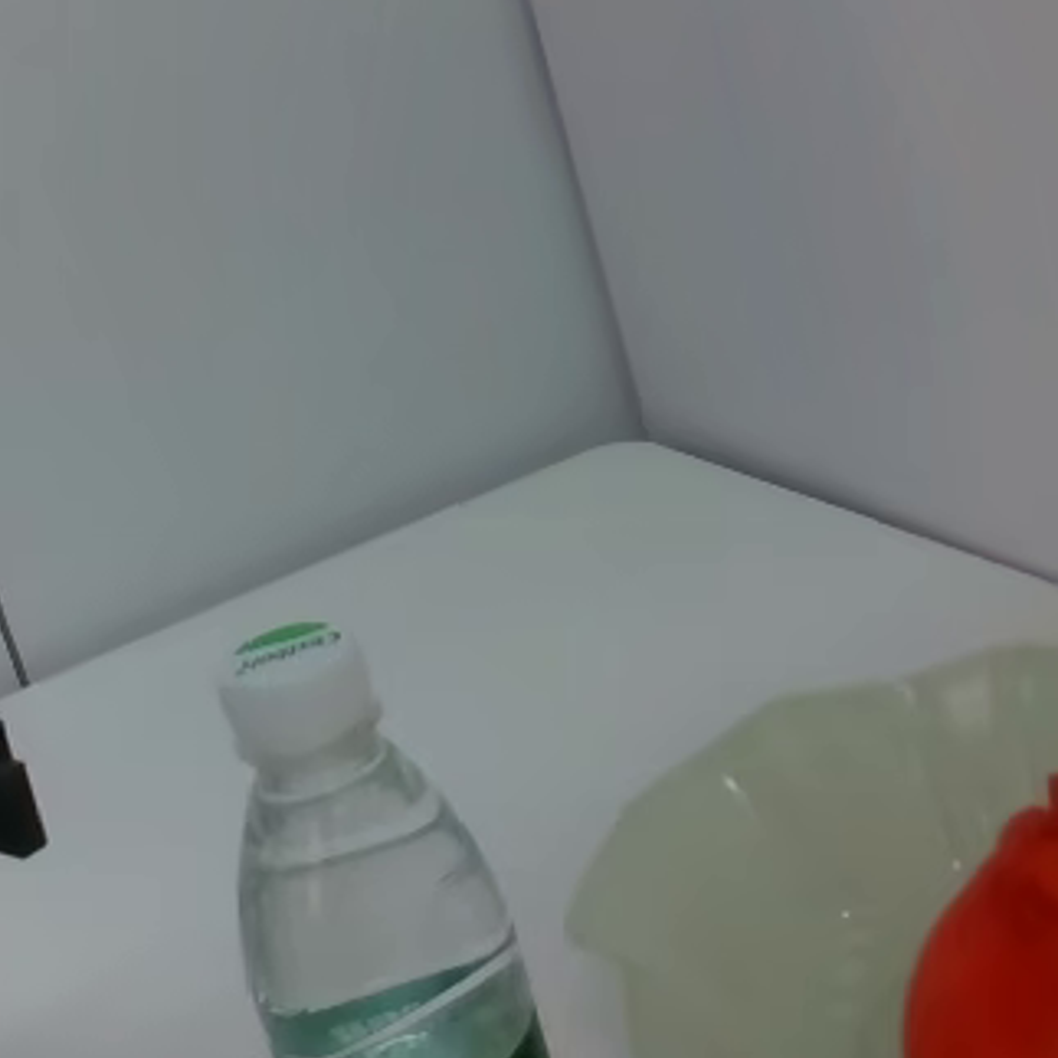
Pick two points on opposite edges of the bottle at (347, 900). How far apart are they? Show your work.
Physical size ≈ 5.6 cm
Opposite edges: (239, 930), (485, 862)
Apparent size = sqrt((485 - 239)^2 + (930 - 862)^2) = 255 px
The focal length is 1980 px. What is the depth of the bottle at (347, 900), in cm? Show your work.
Distance = focal length * physical size / apparent size = 1980 * 5.6 / 255 = 43.5 cm
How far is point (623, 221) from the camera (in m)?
0.958
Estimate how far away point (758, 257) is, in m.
0.856
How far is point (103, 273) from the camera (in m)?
0.921
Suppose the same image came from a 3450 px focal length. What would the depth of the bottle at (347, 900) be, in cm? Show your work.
Distance = focal length * physical size / apparent size = 3450 * 5.6 / 255 = 75.8 cm
